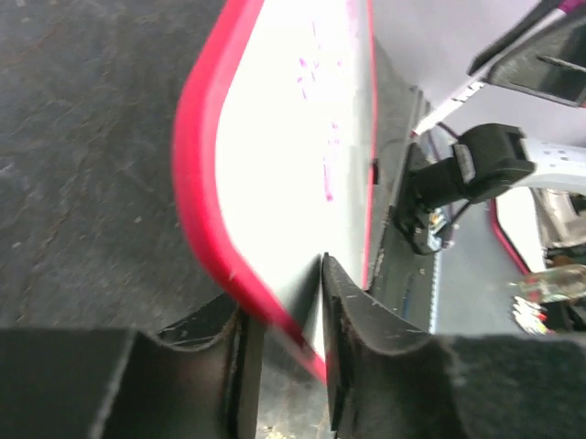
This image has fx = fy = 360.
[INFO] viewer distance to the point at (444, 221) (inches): 22.2
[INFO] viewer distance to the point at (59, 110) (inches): 8.3
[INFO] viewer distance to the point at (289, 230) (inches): 4.2
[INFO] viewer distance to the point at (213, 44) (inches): 2.6
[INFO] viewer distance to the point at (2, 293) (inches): 6.5
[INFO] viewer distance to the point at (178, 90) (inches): 11.0
